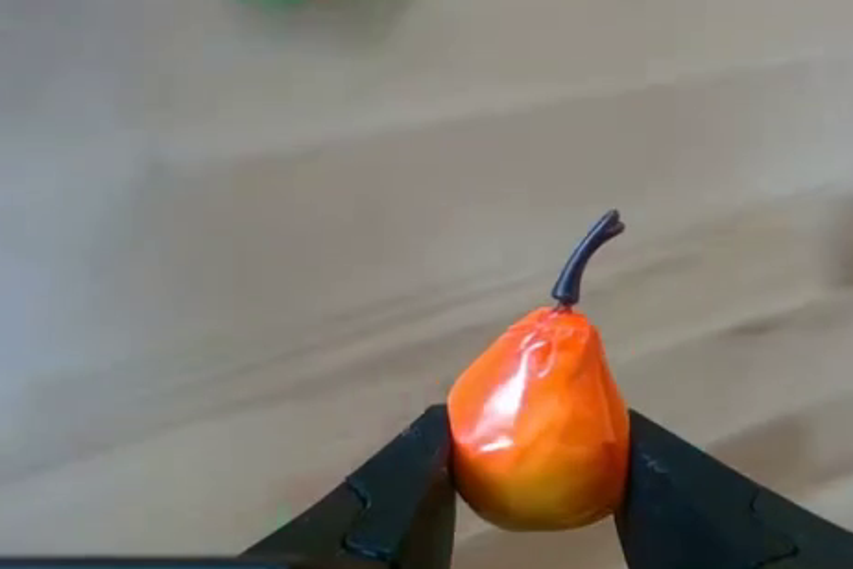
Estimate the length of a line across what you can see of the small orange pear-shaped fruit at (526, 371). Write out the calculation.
Physical size ≈ 2.2 cm
Opposite edges: (462, 374), (608, 369)
Size in the image = √((608 − 462)² + (374 − 369)²) = 146 px
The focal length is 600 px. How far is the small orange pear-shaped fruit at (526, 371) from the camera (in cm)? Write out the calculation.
Depth = focal length × physical size / size in the image = 600 × 2.2 / 146 = 9.0 cm
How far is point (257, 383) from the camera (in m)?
0.171
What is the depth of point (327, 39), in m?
0.160
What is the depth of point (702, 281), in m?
0.215
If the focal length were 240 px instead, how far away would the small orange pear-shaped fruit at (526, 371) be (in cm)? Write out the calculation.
Depth = focal length × physical size / size in the image = 240 × 2.2 / 146 = 3.6 cm
